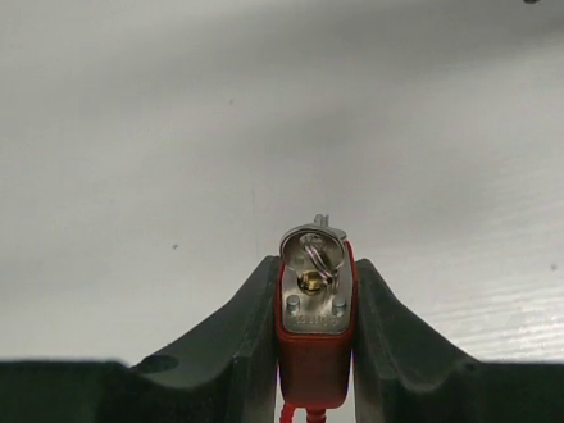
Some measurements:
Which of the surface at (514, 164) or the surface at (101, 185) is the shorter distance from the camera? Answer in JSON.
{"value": "surface at (514, 164)"}
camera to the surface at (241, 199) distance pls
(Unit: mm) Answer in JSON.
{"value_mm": 331}
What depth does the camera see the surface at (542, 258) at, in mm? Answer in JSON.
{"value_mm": 272}
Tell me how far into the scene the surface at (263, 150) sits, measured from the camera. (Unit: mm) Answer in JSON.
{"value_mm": 340}
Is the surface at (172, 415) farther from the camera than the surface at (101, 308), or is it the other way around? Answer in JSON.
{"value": "surface at (101, 308)"}
